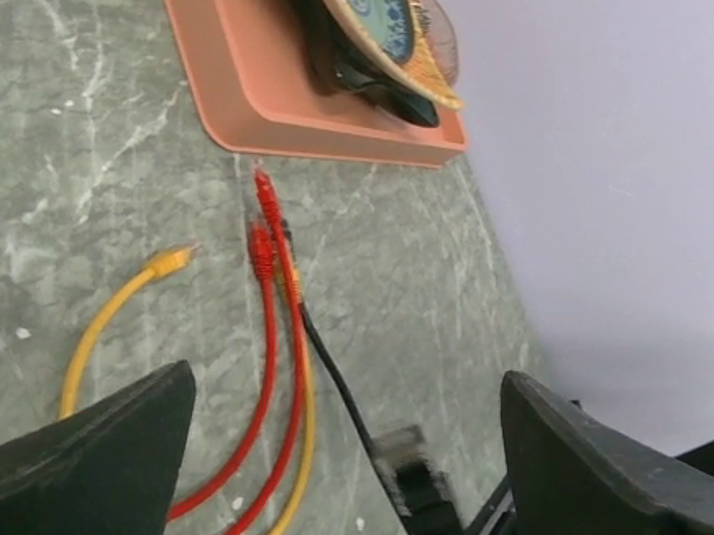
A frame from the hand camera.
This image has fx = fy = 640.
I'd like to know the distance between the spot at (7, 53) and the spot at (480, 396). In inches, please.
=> approximately 18.4 in
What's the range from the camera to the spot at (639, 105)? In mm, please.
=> approximately 714 mm
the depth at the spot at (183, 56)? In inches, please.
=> approximately 16.7 in
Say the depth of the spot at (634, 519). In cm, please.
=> approximately 7.1 cm
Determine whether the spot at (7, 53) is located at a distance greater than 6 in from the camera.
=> yes
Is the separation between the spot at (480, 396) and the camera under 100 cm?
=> yes
